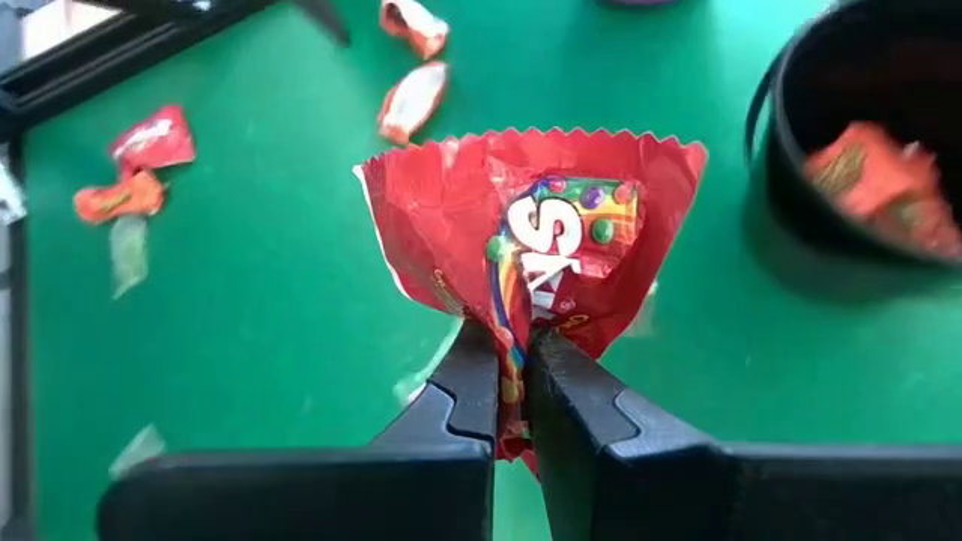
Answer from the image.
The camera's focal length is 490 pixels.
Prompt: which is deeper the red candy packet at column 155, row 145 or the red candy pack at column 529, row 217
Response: The farther one is the red candy packet.

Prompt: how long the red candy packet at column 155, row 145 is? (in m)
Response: Around 0.073 m long.

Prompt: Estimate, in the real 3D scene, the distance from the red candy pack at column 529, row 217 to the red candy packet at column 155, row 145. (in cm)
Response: It's about 46.1 cm.

